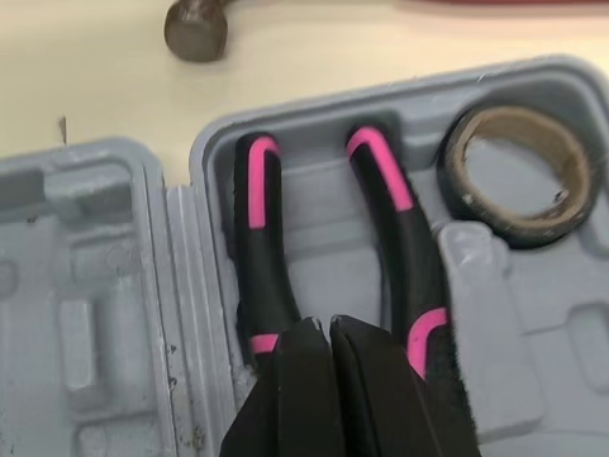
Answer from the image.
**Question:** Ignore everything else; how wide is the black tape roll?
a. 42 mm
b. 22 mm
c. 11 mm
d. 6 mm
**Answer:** a

